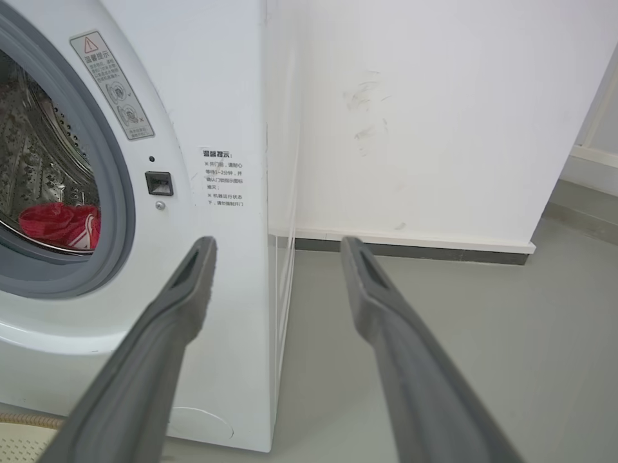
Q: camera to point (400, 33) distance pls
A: It's about 70.5 centimeters away.
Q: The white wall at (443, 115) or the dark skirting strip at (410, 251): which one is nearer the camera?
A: I'd say the white wall.
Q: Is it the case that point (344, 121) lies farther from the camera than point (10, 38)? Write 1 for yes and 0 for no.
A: 1
